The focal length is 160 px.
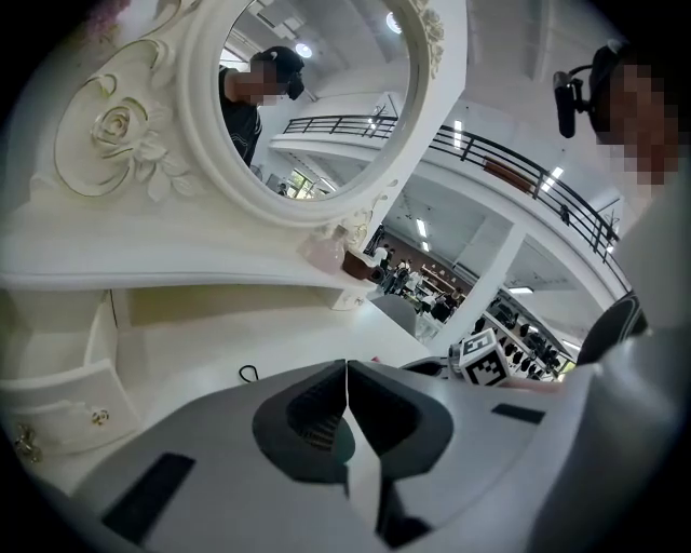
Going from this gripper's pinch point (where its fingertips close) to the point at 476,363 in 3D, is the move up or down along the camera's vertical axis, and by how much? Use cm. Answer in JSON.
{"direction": "down", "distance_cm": 6.7}

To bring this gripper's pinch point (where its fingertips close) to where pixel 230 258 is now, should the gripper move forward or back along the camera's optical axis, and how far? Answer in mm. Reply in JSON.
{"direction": "forward", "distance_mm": 77}

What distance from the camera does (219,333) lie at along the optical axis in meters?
0.18

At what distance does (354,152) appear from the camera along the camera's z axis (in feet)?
9.47

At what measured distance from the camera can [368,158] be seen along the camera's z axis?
273.3 cm

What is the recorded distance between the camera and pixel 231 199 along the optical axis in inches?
7.67

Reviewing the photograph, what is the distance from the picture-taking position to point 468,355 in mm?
197

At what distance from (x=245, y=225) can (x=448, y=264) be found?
15.414ft

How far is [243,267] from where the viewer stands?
0.19 metres

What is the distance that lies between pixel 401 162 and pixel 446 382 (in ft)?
1.76

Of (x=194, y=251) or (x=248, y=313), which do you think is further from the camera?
(x=248, y=313)

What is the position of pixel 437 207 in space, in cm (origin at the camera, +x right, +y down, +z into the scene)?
(195.9, -147.2, 299.6)

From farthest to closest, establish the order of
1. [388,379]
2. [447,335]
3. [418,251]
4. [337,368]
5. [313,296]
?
1. [418,251]
2. [447,335]
3. [313,296]
4. [337,368]
5. [388,379]

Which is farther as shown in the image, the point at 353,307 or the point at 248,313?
the point at 353,307

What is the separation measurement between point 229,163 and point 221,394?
0.25 meters

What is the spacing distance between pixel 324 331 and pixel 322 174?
427.4cm

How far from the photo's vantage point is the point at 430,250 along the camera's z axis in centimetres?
403.7

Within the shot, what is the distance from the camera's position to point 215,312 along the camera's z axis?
0.670ft

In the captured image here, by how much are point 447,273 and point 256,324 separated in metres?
4.64

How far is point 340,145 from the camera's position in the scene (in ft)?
10.00

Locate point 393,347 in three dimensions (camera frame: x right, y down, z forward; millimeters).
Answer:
(139, 196, 430)

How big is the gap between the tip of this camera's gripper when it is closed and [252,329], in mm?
187

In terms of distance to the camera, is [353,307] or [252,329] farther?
[353,307]

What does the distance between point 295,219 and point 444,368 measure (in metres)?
0.39

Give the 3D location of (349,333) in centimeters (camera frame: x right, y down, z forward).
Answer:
(1.2, 12.9, 36.9)

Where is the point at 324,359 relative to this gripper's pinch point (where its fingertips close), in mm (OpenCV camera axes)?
(-41, 82, 145)

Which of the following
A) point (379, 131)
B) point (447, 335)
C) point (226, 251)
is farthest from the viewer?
point (379, 131)
